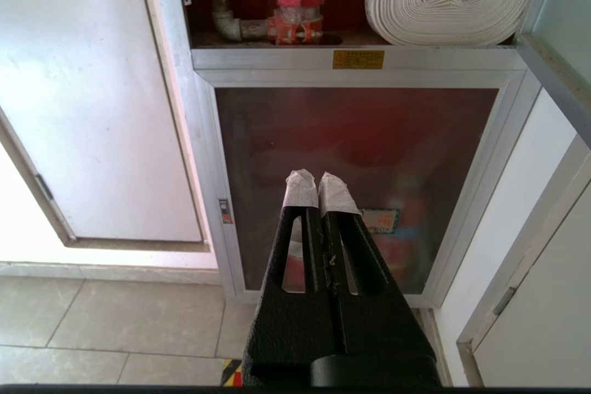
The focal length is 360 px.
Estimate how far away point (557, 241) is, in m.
0.65
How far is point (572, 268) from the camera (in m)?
0.62
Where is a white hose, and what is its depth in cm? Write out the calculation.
Pixel: (412, 22)
Edges: (369, 22), (519, 22)
Span in pixels = 519 - 369 = 150 px
Real span ≈ 25.7 cm
Depth = focal length · real span / span in pixels = 360 · 25.7 / 150 = 61.7 cm
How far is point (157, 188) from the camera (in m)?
1.17
